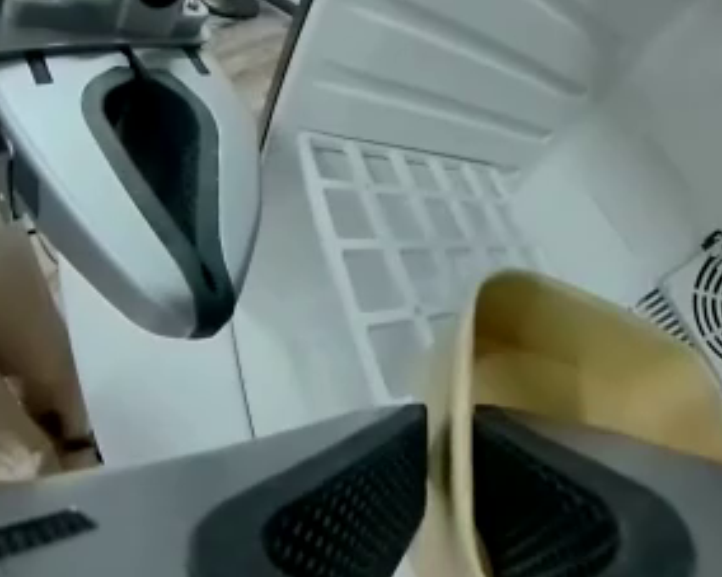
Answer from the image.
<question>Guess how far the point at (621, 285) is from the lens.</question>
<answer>8.9in.</answer>
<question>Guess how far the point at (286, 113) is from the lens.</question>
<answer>7.2in.</answer>
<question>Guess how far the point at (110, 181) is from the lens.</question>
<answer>4.2in.</answer>
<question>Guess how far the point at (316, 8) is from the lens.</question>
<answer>5.4in.</answer>
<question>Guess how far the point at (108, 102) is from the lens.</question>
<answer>4.5in.</answer>
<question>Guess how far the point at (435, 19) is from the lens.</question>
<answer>5.8in.</answer>
